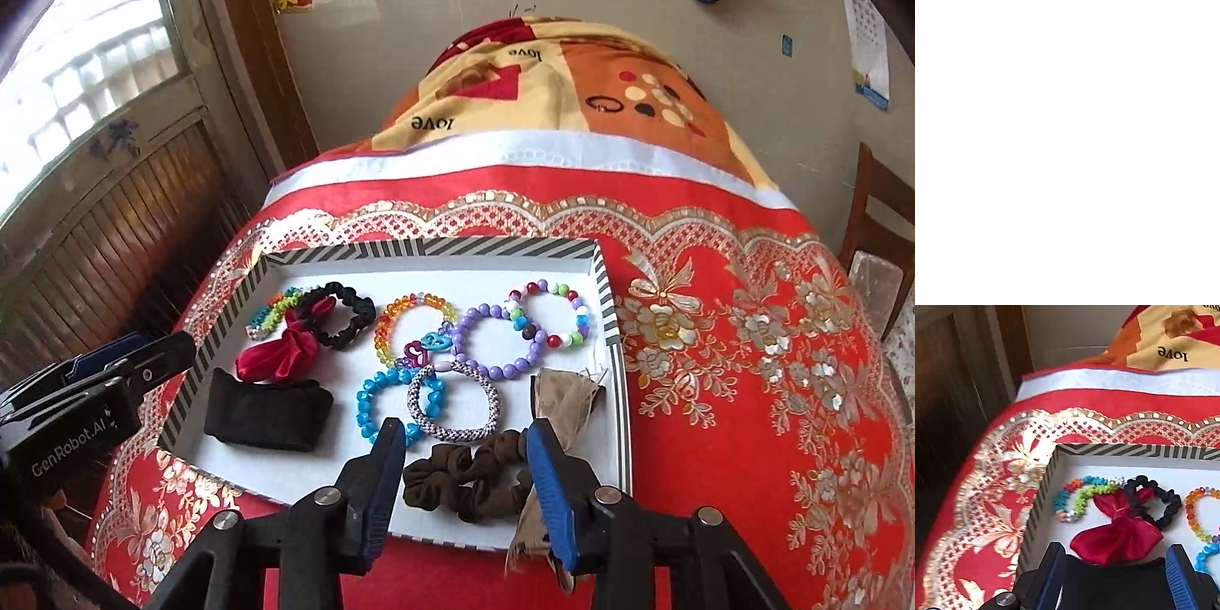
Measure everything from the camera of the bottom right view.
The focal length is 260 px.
- What's farther from the viewpoint: the point at 1144,538 or the point at 1064,335?
[A] the point at 1064,335
[B] the point at 1144,538
- A
- Is distance camera to the dark red satin bow at pixel 1118,538 smaller than 10cm?
[A] No
[B] Yes
- A
- How far is the point at 926,492 from me, looking through this camera?
[A] 44.0cm
[B] 75.8cm
[C] 25.5cm
[D] 130.7cm
- A
- How much more distant than the point at 927,443 is the point at 990,365?
[A] 82.2cm
[B] 30.2cm
[C] 18.3cm
[D] 49.8cm
- C
- How far from the camera would you say the point at 1149,455 is?
[A] 18.1cm
[B] 30.0cm
- B
